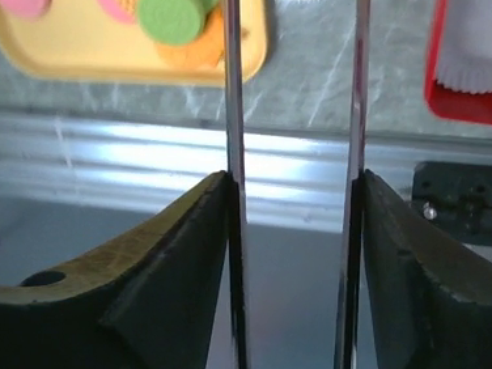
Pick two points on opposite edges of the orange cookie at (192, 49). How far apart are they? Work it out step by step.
Actual size ≈ 4.8 cm
Edge pixels: (167, 64), (223, 32)
Size in pixels = √((223 - 167)² + (64 - 32)²) = 64 px
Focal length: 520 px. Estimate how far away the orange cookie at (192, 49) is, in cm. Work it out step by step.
Depth = focal length · actual size / size in pixels = 520 · 4.8 / 64 = 39.0 cm
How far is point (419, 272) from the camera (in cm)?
7.8
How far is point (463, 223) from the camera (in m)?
0.40
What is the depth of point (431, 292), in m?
0.07
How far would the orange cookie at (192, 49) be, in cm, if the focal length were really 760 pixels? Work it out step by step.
Depth = focal length · actual size / size in pixels = 760 · 4.8 / 64 = 57.0 cm
